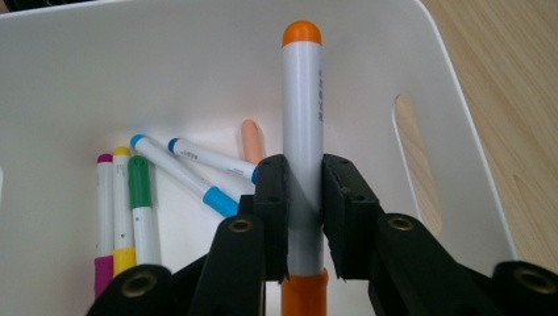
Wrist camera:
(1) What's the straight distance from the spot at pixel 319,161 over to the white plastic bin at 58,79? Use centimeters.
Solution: It comes to 18.1 centimeters.
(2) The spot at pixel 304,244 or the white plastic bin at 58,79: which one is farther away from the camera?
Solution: The white plastic bin at 58,79 is farther.
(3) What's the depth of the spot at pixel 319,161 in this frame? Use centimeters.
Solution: 9.7 centimeters, roughly.
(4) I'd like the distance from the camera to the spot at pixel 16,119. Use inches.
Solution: Roughly 7.1 inches.
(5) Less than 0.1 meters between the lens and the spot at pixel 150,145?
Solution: No.
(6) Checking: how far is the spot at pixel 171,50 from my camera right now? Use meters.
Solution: It's about 0.177 meters away.
